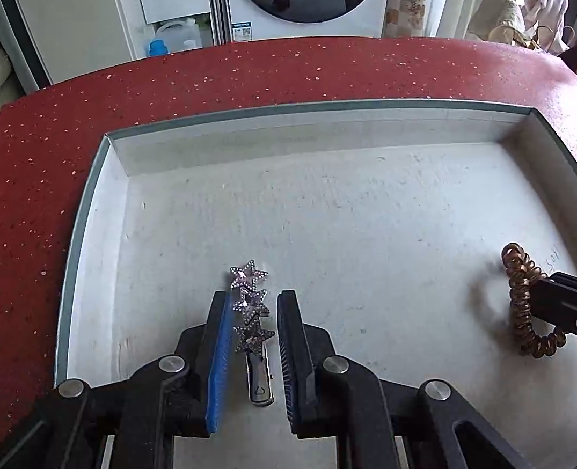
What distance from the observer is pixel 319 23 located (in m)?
0.991

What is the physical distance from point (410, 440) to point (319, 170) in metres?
0.147

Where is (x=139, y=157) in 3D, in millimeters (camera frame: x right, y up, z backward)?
(-84, 43, -171)

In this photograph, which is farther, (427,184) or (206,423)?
(427,184)

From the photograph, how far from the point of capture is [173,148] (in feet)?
0.563

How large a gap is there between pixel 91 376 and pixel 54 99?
265mm

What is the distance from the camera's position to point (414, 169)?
187 mm

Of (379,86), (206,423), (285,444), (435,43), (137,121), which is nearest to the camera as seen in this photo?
(206,423)

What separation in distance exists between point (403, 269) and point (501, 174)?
0.368 ft

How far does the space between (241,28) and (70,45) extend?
57.0cm

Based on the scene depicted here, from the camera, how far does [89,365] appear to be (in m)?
0.109

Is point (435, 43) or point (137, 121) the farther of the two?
point (435, 43)

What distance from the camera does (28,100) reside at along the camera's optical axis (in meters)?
0.238

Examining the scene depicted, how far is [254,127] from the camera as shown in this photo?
0.562 feet

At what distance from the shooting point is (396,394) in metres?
0.074

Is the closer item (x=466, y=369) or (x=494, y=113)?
(x=466, y=369)

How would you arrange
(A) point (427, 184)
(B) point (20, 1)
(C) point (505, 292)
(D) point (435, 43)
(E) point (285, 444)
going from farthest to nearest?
1. (B) point (20, 1)
2. (D) point (435, 43)
3. (A) point (427, 184)
4. (C) point (505, 292)
5. (E) point (285, 444)

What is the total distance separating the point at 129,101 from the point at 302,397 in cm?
25.0

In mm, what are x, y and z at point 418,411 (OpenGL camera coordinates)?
(32, -43, -68)

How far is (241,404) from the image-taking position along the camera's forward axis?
11.9 cm

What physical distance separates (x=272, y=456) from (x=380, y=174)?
15.4cm

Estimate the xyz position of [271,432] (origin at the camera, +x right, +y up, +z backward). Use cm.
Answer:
(-0.5, -7.9, -11.4)

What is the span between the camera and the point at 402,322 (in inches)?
5.47
